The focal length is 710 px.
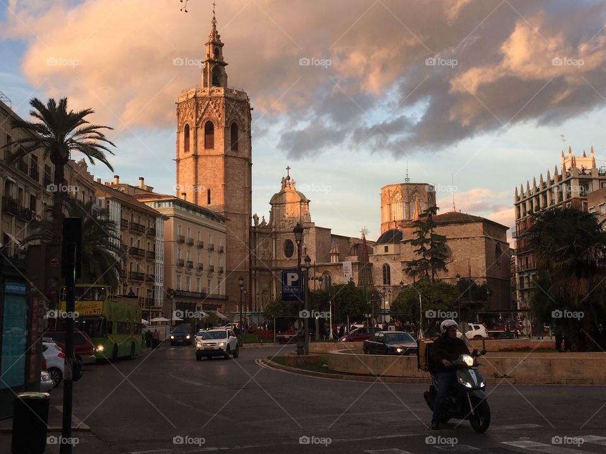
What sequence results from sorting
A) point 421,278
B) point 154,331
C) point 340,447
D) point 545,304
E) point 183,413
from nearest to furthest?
point 340,447 → point 183,413 → point 545,304 → point 154,331 → point 421,278

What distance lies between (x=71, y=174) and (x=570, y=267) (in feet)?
129

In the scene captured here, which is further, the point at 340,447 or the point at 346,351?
the point at 346,351

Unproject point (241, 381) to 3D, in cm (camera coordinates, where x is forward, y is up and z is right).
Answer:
(2003, -436, -173)

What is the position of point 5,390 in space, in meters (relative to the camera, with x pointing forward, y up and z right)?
(11.75, -2.70, -4.90)

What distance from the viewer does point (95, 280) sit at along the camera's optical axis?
40438mm

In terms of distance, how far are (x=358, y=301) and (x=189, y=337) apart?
807 inches

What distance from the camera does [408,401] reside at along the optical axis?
14.0m

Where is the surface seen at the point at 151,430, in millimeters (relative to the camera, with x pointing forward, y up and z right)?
(10711, -3069, -2272)

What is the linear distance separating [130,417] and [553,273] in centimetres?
1649

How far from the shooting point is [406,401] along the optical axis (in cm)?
1392

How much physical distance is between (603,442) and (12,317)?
30.0ft

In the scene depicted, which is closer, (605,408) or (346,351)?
(605,408)

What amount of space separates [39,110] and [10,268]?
2102 cm

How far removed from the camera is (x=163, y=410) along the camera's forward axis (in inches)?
517

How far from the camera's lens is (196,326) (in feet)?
253

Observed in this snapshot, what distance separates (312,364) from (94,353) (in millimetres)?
8921

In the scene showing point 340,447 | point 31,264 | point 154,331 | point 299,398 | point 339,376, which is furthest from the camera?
point 154,331

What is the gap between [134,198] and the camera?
7769cm

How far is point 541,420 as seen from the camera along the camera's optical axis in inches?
433

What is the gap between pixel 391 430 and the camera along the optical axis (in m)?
10.2

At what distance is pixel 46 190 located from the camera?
150ft

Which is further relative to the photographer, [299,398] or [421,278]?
[421,278]
